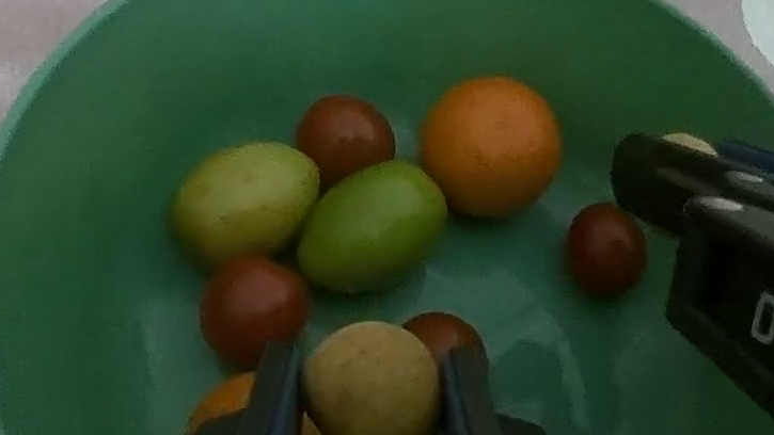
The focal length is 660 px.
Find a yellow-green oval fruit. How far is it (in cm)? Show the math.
Pixel: (246, 199)
Edge pixels: (170, 219), (319, 186)
Apparent size = sqrt((319 - 170)^2 + (219 - 186)^2) = 153 px
Actual size ≈ 4.3 cm
Depth = focal length * actual size / apparent size = 660 * 4.3 / 153 = 18.5 cm
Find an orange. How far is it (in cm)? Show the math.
Pixel: (491, 144)
Edge pixels: (452, 86), (532, 203)
Apparent size = sqrt((532 - 452)^2 + (203 - 86)^2) = 142 px
Actual size ≈ 4.4 cm
Depth = focal length * actual size / apparent size = 660 * 4.4 / 142 = 20.5 cm
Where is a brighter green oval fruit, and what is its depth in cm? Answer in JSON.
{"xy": [369, 225], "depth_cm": 17.9}
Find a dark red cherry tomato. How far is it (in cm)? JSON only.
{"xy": [344, 135], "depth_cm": 20.1}
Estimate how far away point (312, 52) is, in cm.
20.3
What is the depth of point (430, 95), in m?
0.221
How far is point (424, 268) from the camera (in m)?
0.208
